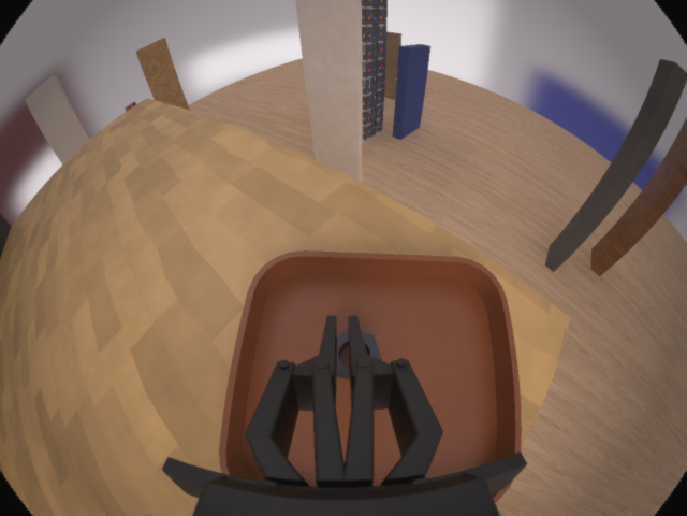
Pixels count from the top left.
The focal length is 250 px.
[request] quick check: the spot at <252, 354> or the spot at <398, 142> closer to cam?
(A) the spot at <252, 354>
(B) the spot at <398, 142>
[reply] (A)
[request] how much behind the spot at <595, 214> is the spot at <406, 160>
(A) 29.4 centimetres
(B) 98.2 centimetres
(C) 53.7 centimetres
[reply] (B)
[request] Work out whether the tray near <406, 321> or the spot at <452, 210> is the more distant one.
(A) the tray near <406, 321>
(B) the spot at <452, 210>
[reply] (B)
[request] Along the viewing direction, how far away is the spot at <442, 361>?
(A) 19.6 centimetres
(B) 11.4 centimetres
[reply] (A)
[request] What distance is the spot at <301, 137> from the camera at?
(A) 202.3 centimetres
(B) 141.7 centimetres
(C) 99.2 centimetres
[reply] (A)
